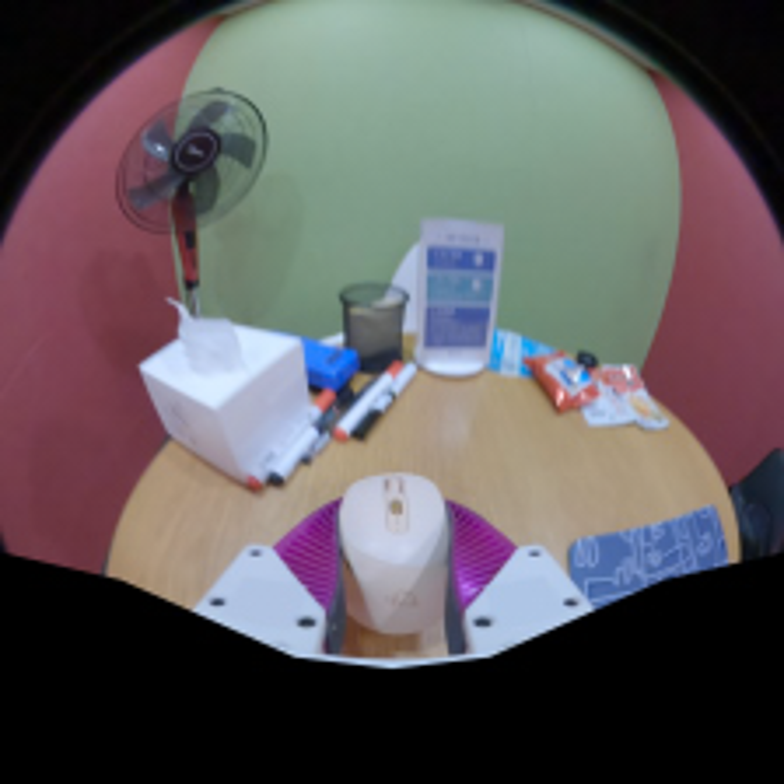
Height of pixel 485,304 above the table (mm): 100
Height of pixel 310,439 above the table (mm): 15
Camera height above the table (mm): 224
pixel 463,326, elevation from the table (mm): 69
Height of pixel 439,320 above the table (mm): 75
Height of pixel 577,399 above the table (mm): 16
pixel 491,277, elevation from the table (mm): 137
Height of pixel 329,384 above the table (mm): 25
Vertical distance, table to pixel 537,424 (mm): 0
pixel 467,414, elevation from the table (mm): 0
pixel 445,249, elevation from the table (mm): 165
